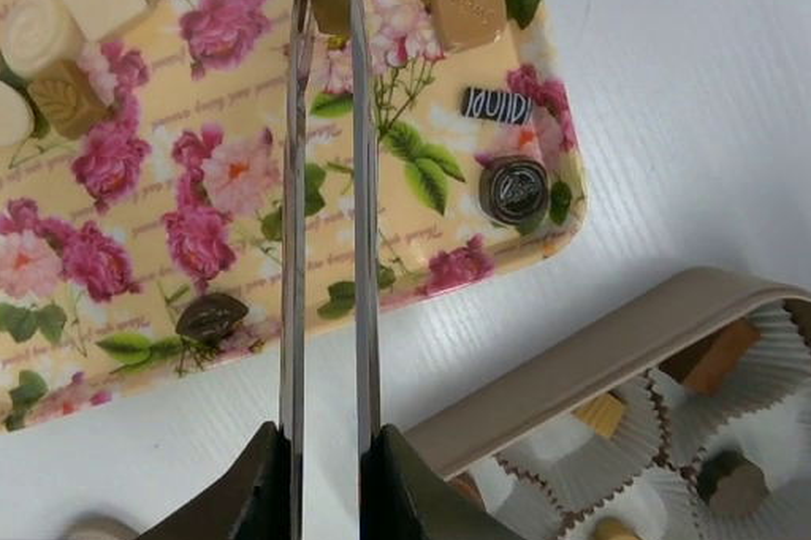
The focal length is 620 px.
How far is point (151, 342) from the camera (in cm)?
28.4
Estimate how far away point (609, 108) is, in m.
0.247
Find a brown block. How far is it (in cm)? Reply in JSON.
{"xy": [707, 363], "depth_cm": 25.1}
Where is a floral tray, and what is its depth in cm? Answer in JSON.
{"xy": [41, 271], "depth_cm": 27.7}
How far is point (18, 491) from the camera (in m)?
0.312
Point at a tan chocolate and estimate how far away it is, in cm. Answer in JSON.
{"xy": [62, 91], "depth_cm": 23.9}
